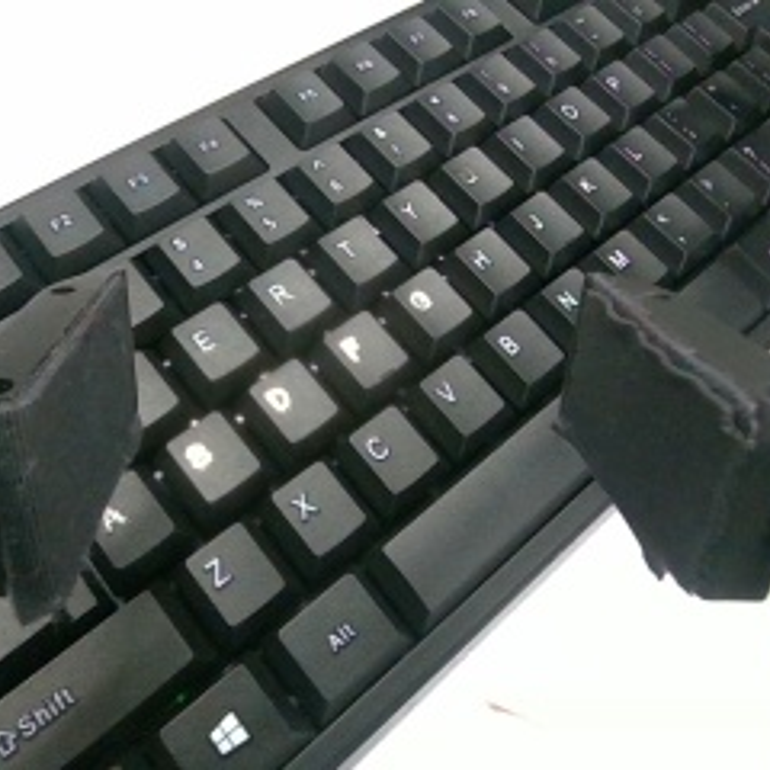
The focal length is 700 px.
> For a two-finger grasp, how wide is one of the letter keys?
1.5 cm
